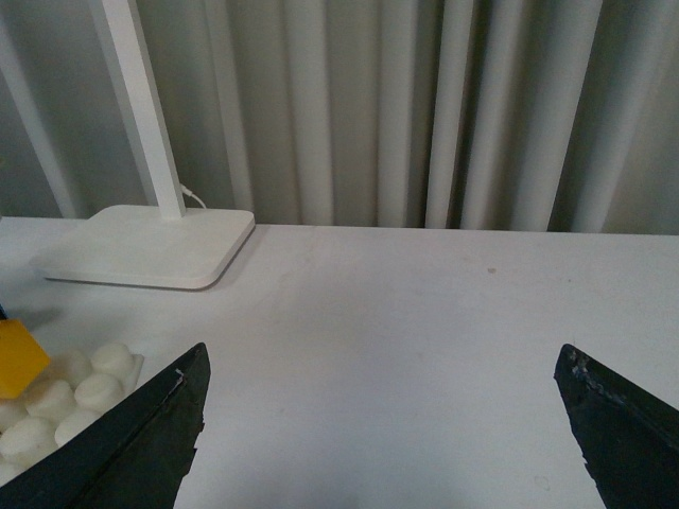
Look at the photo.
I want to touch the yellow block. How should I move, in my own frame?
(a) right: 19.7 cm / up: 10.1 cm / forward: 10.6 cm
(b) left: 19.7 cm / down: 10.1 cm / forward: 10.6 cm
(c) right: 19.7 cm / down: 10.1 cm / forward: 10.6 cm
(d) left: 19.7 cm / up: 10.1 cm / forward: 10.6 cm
b
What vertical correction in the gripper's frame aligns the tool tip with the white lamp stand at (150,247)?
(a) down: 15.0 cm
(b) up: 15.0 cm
a
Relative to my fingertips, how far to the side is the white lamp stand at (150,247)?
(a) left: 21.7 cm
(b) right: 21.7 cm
a
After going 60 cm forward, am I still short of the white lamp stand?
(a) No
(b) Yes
a
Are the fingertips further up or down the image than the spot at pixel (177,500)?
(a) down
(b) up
b
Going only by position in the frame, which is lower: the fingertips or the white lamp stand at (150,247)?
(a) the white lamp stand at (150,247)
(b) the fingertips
b
